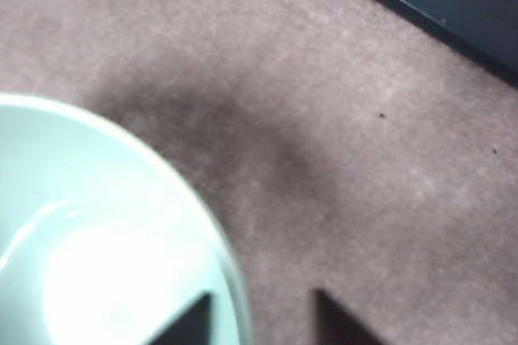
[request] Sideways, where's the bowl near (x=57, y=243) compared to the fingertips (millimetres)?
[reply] Left 68 millimetres
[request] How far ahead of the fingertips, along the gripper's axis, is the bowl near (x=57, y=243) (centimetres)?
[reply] 4.3 centimetres
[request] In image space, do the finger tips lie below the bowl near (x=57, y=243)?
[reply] Yes
